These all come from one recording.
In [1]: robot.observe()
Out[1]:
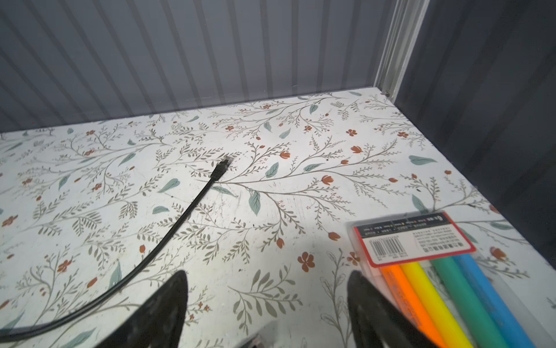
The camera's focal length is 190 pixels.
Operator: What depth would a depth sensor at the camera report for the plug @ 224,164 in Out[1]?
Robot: 11.4 inches
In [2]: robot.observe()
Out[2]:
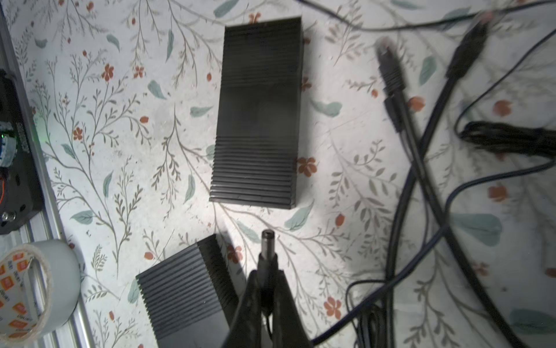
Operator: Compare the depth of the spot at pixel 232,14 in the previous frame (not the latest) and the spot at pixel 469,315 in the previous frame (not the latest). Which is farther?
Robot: the spot at pixel 232,14 in the previous frame (not the latest)
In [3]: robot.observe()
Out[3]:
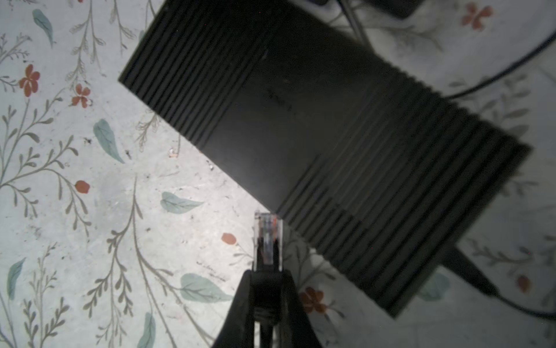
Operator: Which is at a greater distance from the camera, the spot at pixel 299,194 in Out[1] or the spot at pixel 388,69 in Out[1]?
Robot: the spot at pixel 388,69 in Out[1]
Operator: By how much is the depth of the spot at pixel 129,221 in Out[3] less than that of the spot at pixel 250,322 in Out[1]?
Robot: 1.9 inches
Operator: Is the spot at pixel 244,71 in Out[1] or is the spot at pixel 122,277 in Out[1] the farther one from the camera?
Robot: the spot at pixel 244,71 in Out[1]
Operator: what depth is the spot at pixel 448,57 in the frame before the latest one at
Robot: 5.9 inches
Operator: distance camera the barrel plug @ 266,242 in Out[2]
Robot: 2.7 inches
